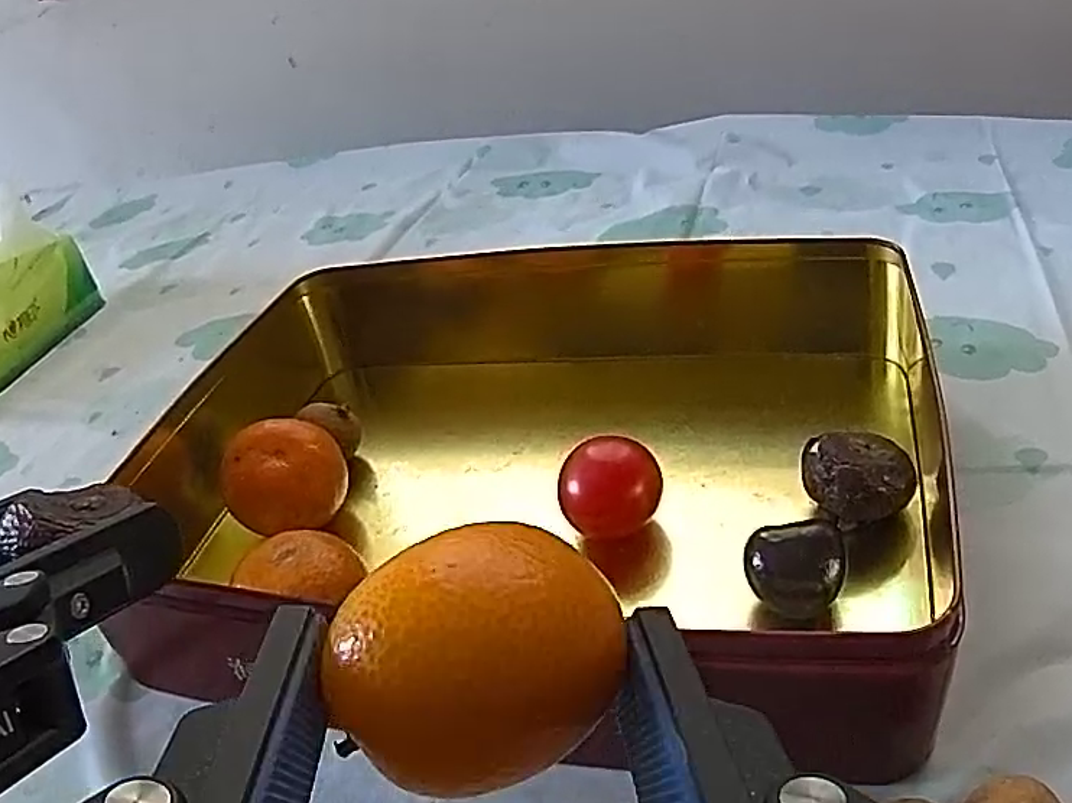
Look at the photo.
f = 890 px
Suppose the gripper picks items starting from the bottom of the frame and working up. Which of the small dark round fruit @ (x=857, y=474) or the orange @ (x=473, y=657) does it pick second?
the small dark round fruit
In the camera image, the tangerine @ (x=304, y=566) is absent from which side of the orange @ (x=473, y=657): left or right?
right
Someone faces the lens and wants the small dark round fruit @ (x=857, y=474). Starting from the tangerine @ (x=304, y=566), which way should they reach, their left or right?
left
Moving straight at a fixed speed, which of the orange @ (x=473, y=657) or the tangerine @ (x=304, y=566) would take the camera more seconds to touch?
the tangerine
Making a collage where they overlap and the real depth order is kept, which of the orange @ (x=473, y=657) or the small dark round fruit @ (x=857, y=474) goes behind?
the small dark round fruit
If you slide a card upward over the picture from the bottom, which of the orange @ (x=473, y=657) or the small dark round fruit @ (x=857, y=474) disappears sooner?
the orange
